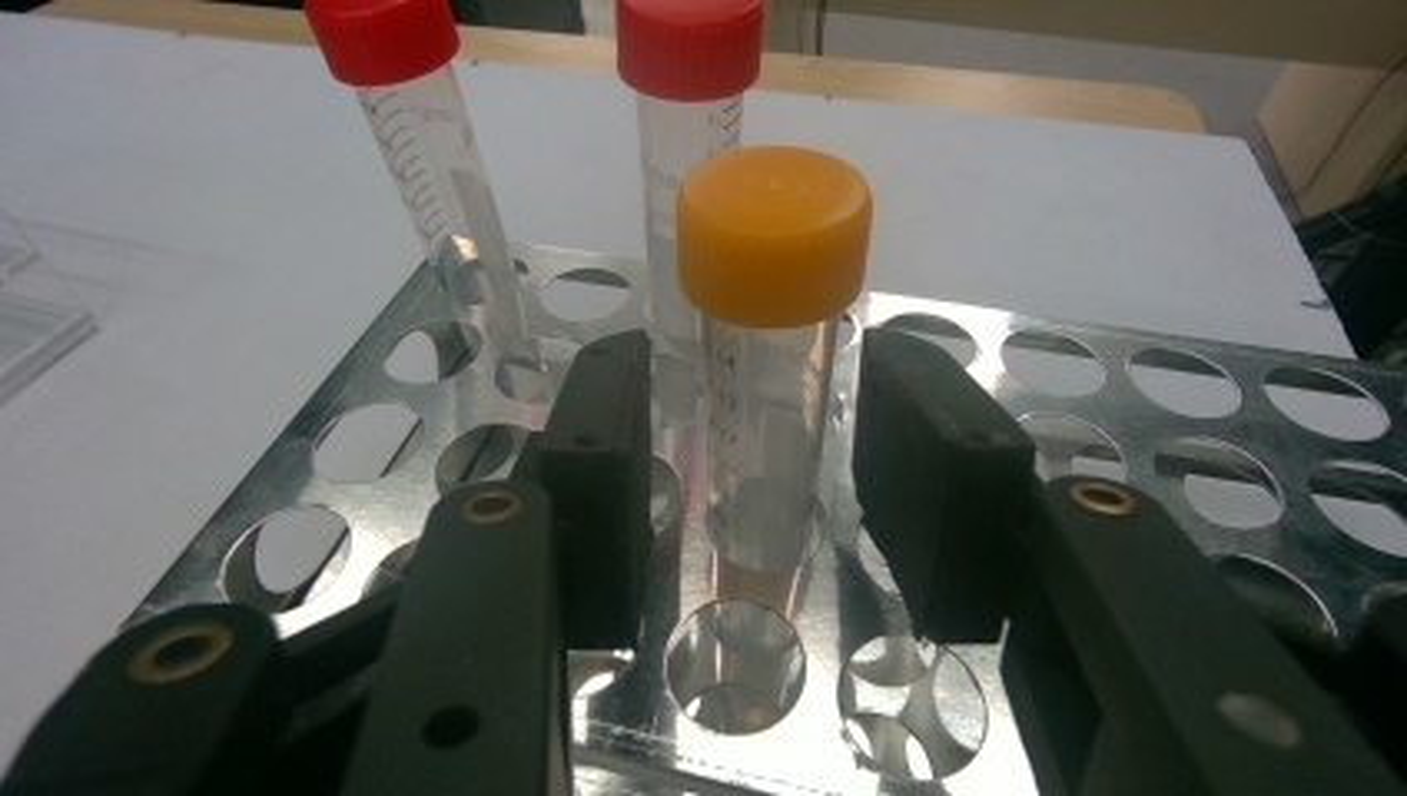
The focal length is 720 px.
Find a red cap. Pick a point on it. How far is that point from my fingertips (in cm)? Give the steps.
Where the fingertips would meet: at (759, 439), depth: about 11.2 cm
Red cap: at (685, 41), depth: about 9.6 cm
Forward = object depth - fingertip depth = 9.6 - 11.2 = -1.6 cm
Right of the fingertips: about -1.1 cm
Down from the fingertips: about -5.4 cm
Straight-line distance = sqrt(forward^2 + right^2 + down^2) = sqrt((-1.6)^2 + (-1.1)^2 + (-5.4)^2) = 5.7 cm
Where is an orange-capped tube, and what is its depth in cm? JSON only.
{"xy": [774, 200], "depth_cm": 6.7}
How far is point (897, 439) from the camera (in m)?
0.08
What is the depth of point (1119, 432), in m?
0.12
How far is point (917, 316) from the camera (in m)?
0.14
